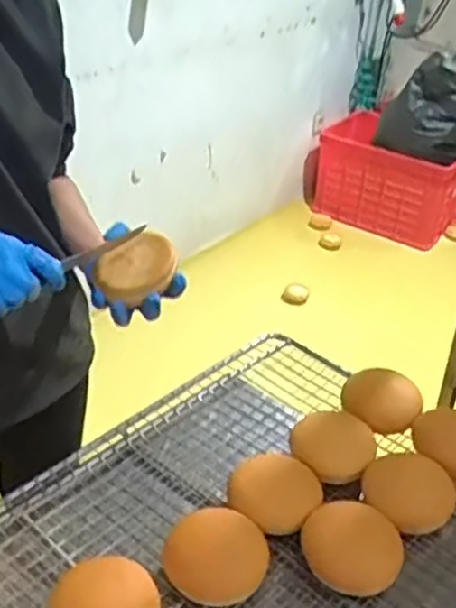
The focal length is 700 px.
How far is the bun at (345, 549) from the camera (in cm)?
69.7
